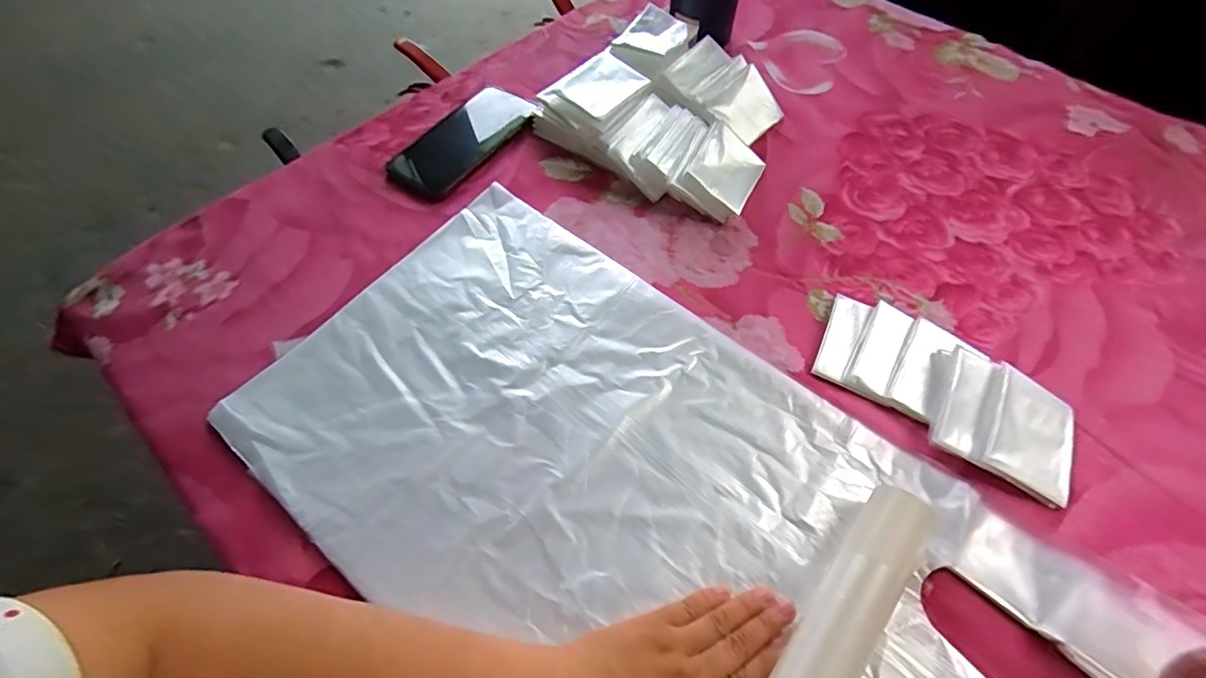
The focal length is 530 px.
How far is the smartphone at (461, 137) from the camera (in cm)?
55.7
